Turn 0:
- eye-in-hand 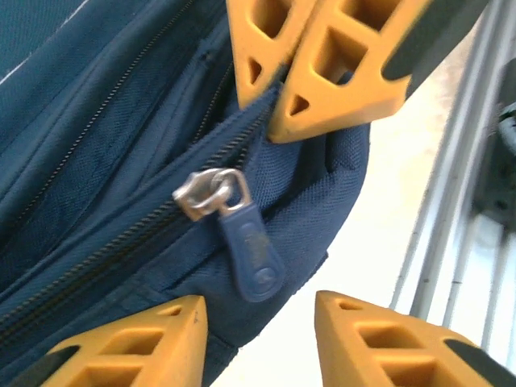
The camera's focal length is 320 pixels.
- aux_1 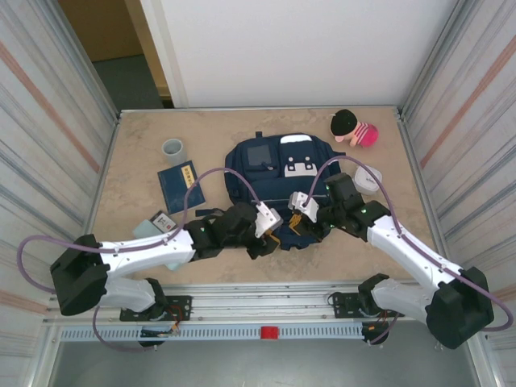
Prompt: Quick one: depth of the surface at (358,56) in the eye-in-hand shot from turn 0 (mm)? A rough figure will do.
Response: 62 millimetres

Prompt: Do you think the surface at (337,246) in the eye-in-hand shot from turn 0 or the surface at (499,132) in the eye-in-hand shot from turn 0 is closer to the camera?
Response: the surface at (337,246) in the eye-in-hand shot from turn 0

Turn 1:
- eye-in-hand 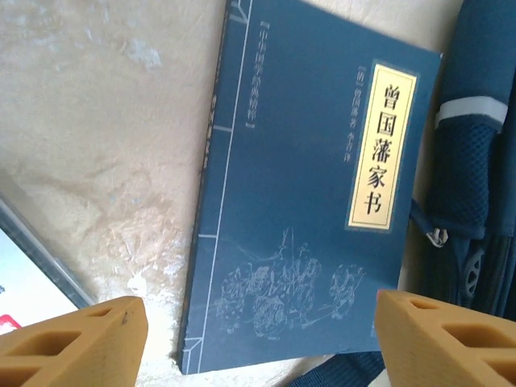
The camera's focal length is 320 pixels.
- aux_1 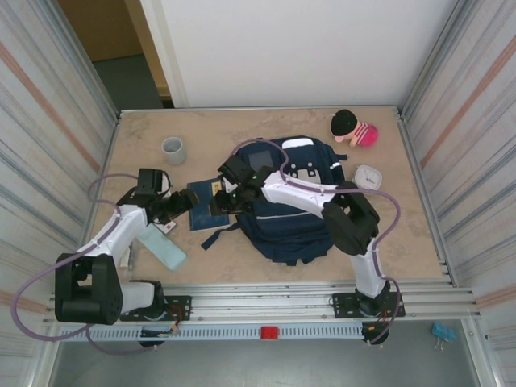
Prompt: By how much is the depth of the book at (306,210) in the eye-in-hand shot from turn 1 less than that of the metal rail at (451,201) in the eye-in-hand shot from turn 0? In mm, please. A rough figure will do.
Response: 91 millimetres

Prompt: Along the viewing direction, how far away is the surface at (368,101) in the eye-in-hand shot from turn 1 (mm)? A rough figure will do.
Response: 179 millimetres

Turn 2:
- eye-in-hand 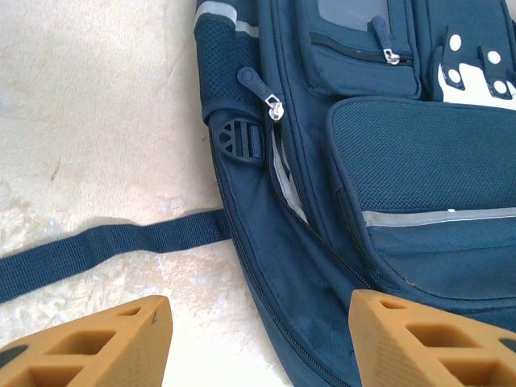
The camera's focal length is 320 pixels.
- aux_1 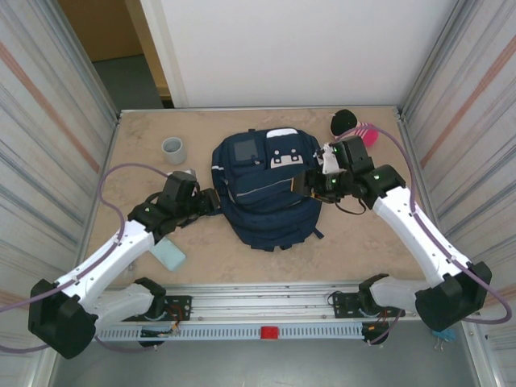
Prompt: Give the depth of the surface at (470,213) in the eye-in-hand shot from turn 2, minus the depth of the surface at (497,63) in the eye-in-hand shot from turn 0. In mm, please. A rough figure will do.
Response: -132 millimetres

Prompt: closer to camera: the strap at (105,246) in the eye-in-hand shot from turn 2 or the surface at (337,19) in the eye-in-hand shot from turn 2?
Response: the strap at (105,246) in the eye-in-hand shot from turn 2

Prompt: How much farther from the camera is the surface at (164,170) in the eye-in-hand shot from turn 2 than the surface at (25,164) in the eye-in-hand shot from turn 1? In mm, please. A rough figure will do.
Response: 113 millimetres

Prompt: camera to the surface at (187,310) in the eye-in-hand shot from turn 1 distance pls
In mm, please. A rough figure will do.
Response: 150 millimetres

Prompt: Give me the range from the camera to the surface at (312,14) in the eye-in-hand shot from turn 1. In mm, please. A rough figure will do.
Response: 158 millimetres

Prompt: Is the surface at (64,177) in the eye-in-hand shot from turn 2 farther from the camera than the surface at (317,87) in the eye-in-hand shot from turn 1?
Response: yes

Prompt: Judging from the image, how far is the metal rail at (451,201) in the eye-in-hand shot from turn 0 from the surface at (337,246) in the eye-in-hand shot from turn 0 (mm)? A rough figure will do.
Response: 114 millimetres

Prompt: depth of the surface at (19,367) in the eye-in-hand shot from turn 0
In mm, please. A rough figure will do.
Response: 82 millimetres

